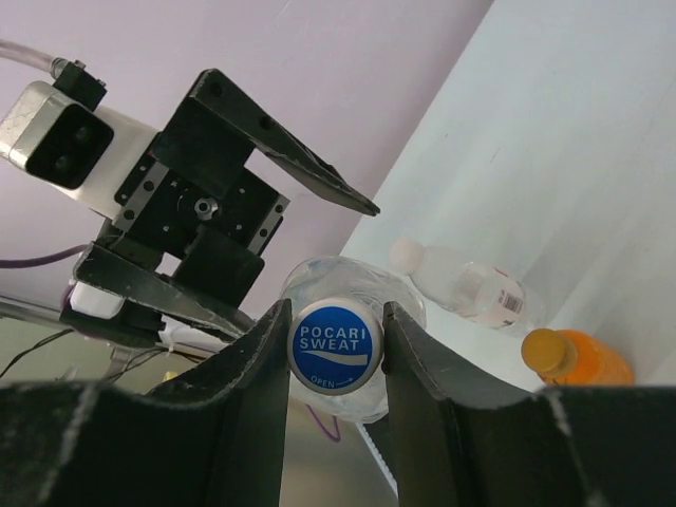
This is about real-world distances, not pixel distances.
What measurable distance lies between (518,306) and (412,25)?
64.7cm

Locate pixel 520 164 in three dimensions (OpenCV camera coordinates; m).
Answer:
(0.262, -0.136, 0.606)

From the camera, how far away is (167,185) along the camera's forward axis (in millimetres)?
249

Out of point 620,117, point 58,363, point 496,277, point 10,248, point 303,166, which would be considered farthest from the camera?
point 58,363

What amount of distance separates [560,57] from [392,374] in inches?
28.00

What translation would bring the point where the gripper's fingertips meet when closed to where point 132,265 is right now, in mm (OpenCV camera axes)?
(-116, -12, 79)

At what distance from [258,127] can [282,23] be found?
0.61 meters

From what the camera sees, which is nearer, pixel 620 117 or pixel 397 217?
pixel 620 117

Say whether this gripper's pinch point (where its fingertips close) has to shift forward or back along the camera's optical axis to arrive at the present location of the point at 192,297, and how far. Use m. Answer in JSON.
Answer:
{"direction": "forward", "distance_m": 0.082}

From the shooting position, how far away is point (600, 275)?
0.46 metres

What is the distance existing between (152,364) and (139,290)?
0.72 metres

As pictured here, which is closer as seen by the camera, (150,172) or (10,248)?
(150,172)

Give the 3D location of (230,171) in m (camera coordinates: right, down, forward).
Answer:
(-0.070, -0.053, 0.258)

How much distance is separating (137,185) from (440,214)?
54.1 centimetres

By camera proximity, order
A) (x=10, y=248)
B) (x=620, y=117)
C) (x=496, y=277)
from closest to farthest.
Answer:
(x=496, y=277), (x=620, y=117), (x=10, y=248)

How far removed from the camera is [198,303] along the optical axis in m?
0.23

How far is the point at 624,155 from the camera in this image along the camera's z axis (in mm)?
486

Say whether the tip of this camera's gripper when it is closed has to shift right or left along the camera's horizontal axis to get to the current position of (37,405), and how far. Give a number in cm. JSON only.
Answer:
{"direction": "left", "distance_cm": 2.4}

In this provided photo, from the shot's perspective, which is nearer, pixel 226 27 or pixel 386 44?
pixel 226 27

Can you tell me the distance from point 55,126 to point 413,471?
24.0cm

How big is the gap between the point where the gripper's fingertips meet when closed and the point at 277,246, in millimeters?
778

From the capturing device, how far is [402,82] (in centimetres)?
86.9

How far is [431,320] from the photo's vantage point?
0.63 meters

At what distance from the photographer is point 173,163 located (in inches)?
9.49

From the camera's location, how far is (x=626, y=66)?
52.8 cm

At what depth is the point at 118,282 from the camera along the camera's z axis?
0.23 meters

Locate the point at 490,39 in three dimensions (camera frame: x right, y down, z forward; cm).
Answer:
(27.9, -40.9, 77.3)
